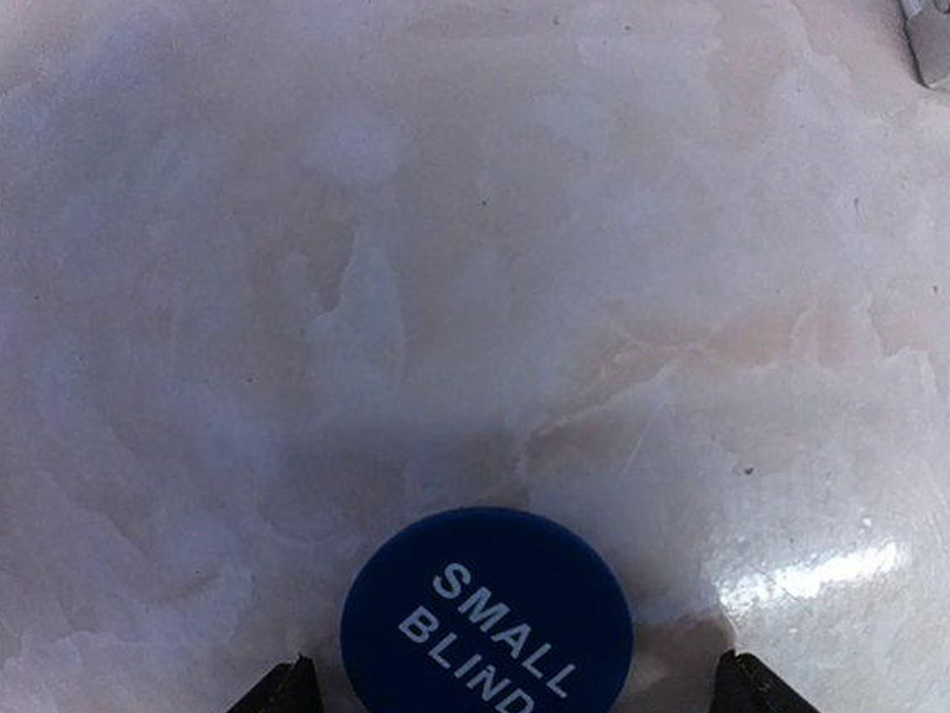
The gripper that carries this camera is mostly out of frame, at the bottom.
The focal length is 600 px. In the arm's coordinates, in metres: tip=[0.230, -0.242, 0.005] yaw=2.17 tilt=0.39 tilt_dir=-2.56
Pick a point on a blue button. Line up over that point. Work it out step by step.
Blue button: pixel (489, 626)
Going straight down, the gripper lands at: (514, 693)
Error right in the image ≈ -0.005 m
Error up in the image ≈ 0.014 m
Image right, in the arm's axes = (cos(yaw), sin(yaw)) = (cos(2.17), sin(2.17)) = (-0.564, 0.826)
Image up, in the arm's axes = (-sin(yaw), cos(yaw)) = (-0.826, -0.564)
Move = error right × image right + error up × image up = -0.005 × (-0.564, 0.826) + 0.014 × (-0.826, -0.564) = (-0.009, -0.012) m
Target = tip + move = (0.230, -0.242) + (-0.009, -0.012) = (0.221, -0.254) m
Distance to move = √((-0.009)² + (-0.012)²) = 0.015 m
Lined up to begin with (within 0.02 m)? 0.015 < 0.02, so yes
